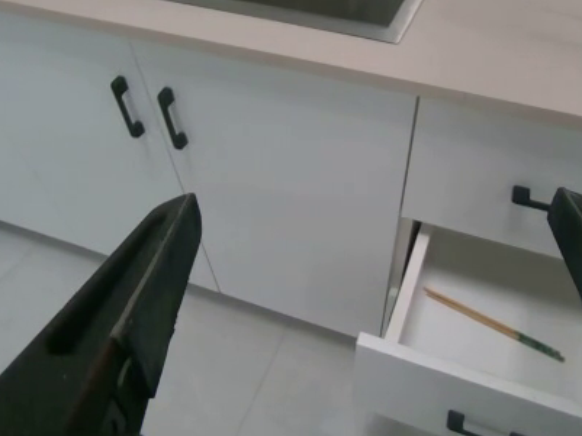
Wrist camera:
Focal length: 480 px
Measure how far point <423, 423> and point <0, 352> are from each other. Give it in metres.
1.015 metres
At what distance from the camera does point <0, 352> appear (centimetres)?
119.6 centimetres
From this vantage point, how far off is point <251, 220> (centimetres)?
85.0 centimetres
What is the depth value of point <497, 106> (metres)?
0.482 metres
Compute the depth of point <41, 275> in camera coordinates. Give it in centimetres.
131.5 centimetres
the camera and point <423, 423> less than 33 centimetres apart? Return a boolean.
false
